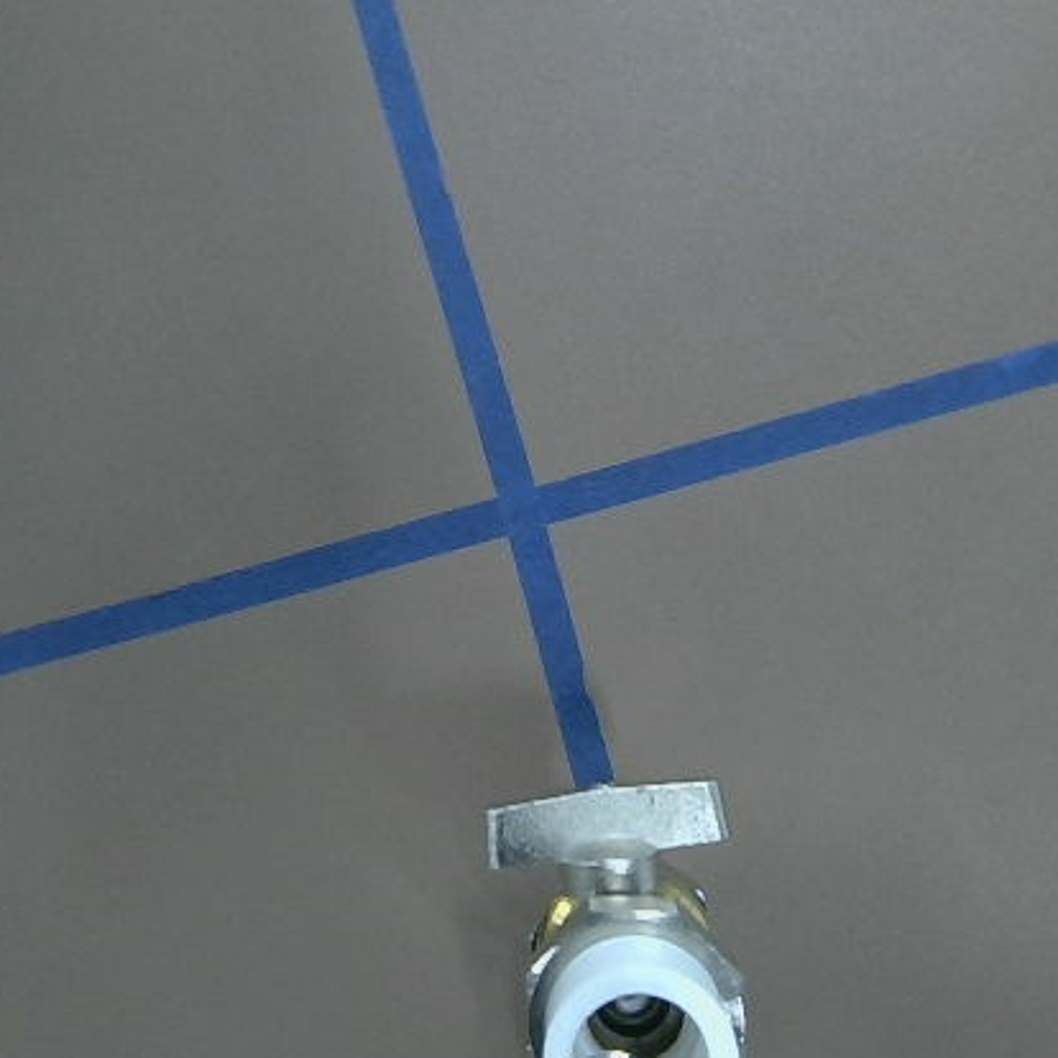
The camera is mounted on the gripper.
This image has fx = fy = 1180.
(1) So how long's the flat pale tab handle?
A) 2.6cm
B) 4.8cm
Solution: B
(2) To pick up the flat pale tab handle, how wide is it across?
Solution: 1.2cm
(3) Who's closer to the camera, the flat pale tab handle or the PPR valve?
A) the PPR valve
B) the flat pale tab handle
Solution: A
